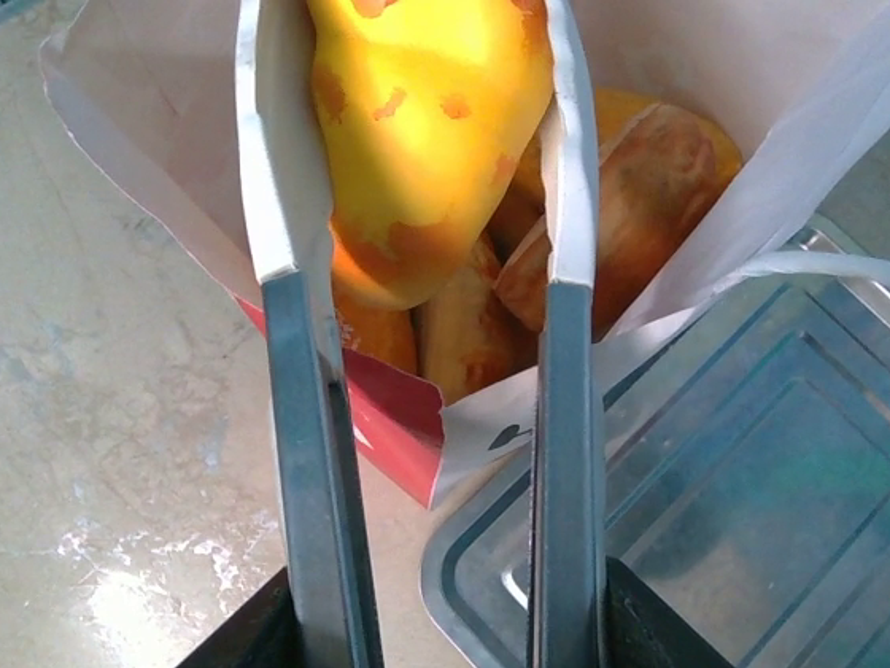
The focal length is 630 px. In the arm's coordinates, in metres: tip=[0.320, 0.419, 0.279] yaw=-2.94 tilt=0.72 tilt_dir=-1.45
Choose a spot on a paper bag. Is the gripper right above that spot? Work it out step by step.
Paper bag: at (819, 110)
Where the gripper would land: (423, 543)
Error right in the picture: about 0.083 m
Error up in the picture: about 0.098 m
Picture right, in the arm's axes = (cos(yaw), sin(yaw)) = (cos(-2.94), sin(-2.94)) = (-0.980, -0.200)
Picture up, in the arm's axes = (-sin(yaw), cos(yaw)) = (0.200, -0.980)
Move = error right * picture right + error up * picture up = 0.083 * (-0.980, -0.200) + 0.098 * (0.200, -0.980) = (-0.062, -0.113) m
Target = tip + move = (0.320, 0.419) + (-0.062, -0.113) = (0.258, 0.306) m
Length of the move = sqrt((-0.062)^2 + (-0.113)^2) = 0.129 m
Lined up (within 0.02 m)? 0.129 >= 0.02, so no
